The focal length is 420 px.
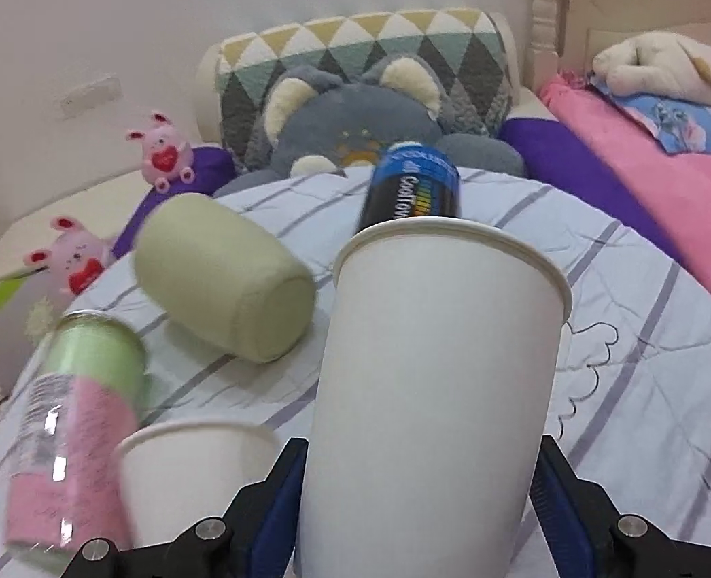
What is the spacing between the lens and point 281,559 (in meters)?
0.08

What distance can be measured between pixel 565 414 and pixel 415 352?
13.3cm

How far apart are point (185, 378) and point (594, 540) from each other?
22.8cm

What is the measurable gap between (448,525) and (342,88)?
83.1 centimetres

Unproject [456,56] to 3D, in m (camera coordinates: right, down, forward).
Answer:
(0.203, -0.525, 0.815)

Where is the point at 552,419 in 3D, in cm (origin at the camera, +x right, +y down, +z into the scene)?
(9.3, 6.2, 17.7)

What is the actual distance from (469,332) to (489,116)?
0.89 m

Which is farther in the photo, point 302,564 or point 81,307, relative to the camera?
point 81,307

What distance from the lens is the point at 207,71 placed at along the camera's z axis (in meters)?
0.87

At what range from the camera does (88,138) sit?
109.6 centimetres

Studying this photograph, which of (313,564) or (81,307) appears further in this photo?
(81,307)

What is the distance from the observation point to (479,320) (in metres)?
0.09

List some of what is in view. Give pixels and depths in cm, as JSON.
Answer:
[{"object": "green-pink bottle", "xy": [75, 427], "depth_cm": 15.1}, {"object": "white paper cup", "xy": [433, 407], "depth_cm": 8.4}, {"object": "striped quilt", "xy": [665, 407], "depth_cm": 16.5}]

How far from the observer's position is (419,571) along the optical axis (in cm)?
7.0

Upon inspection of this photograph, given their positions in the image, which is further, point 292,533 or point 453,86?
point 453,86

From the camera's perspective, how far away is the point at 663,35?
0.72 meters

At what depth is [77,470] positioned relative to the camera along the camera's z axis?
0.14 meters

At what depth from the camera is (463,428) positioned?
0.08 meters
